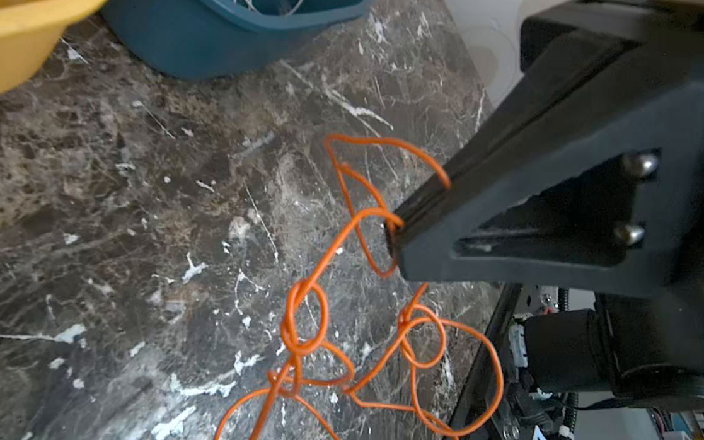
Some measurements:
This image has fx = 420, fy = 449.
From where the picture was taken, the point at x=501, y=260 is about 0.135 m away.
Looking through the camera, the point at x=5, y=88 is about 0.132 m away.
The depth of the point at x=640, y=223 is 0.131 m.
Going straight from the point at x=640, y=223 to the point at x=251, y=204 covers 0.163 m.
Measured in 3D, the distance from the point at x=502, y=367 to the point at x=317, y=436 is 0.209 m.
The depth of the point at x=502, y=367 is 0.374 m.
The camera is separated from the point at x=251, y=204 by 0.224 m.
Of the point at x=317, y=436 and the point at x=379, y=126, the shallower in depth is the point at x=317, y=436.
